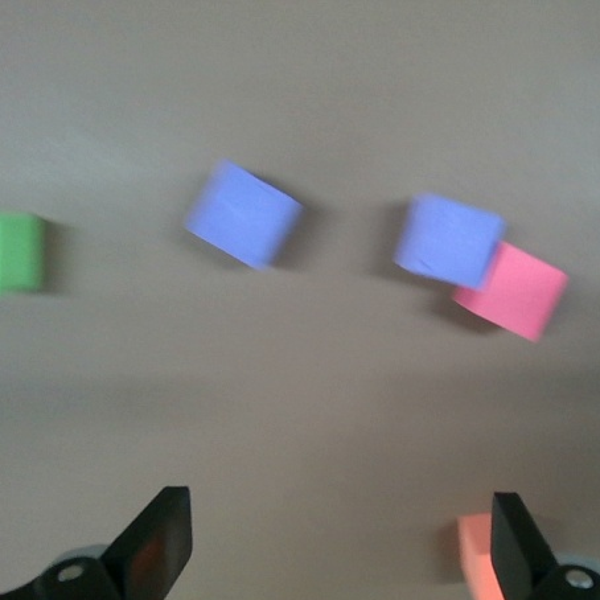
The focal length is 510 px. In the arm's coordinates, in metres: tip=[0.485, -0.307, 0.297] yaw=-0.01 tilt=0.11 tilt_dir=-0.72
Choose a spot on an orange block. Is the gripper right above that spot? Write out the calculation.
Orange block: pixel (479, 562)
Going straight down, the gripper lands at: (334, 338)
Gap right in the image: about 0.122 m
Gap up in the image: about -0.197 m
Image right, in the arm's axes = (cos(yaw), sin(yaw)) = (cos(-0.01), sin(-0.01)) = (1.000, -0.010)
Image up, in the arm's axes = (-sin(yaw), cos(yaw)) = (0.010, 1.000)
Move = gap right * image right + gap up * image up = 0.122 * (1.000, -0.010) + (-0.197) * (0.010, 1.000) = (0.120, -0.198) m
New position = tip + move = (0.485, -0.307) + (0.120, -0.198) = (0.605, -0.505) m
Length of the move = sqrt(0.120^2 + (-0.198)^2) = 0.232 m
Lined up (within 0.02 m)? 0.232 >= 0.02, so no
